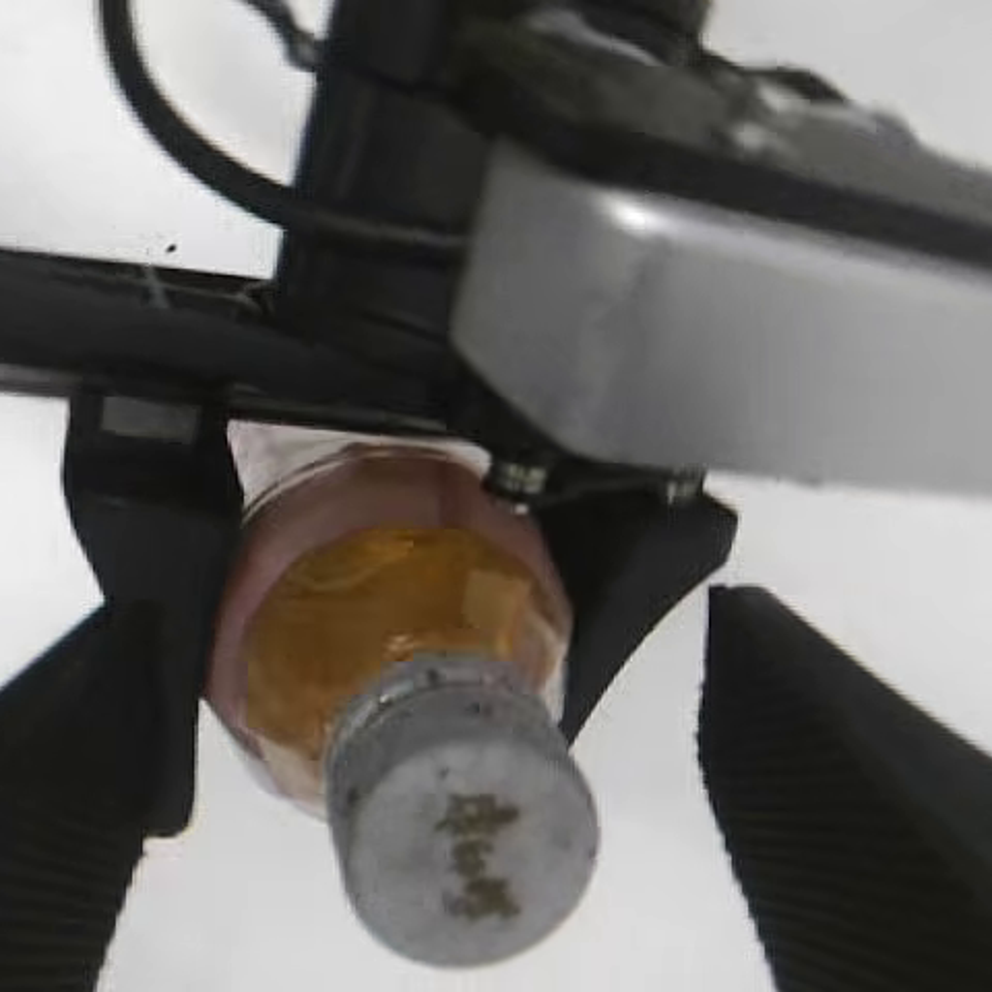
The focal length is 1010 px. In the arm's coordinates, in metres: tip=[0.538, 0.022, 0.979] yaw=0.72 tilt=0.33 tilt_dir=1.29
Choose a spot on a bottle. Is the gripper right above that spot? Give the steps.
Bottle: pixel (385, 600)
Spot straight below the gripper: (441, 671)
Gap right in the picture ~ 0.000 m
Gap up in the picture ~ 0.000 m
Picture right, in the arm's axes = (cos(yaw), sin(yaw)) = (cos(0.72), sin(0.72)) = (0.752, 0.659)
Picture up, in the arm's axes = (-sin(yaw), cos(yaw)) = (-0.659, 0.752)
Move = gap right * picture right + gap up * picture up = 0.000 * (0.752, 0.659) + 0.000 * (-0.659, 0.752) = (0.000, 0.000) m
New position = tip + move = (0.538, 0.022) + (0.000, 0.000) = (0.538, 0.022) m
Length of the move = sqrt(0.000**2 + 0.000**2) = 0.000 m
Lined up (within 0.02 m)? 0.000 < 0.02, so yes
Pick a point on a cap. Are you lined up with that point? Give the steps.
Cap: pixel (463, 827)
Spot straight below the gripper: (441, 671)
Gap right in the picture ~ -0.001 m
Gap up in the picture ~ -0.011 m
Picture right, in the arm's axes = (cos(yaw), sin(yaw)) = (cos(0.72), sin(0.72)) = (0.752, 0.659)
Picture up, in the arm's axes = (-sin(yaw), cos(yaw)) = (-0.659, 0.752)
Move = gap right * picture right + gap up * picture up = -0.001 * (0.752, 0.659) + (-0.011) * (-0.659, 0.752) = (0.006, -0.009) m
New position = tip + move = (0.538, 0.022) + (0.006, -0.009) = (0.544, 0.013) m
Length of the move = sqrt(0.006**2 + (-0.009)**2) = 0.011 m
Lined up (within 0.02 m)? 0.011 < 0.02, so yes
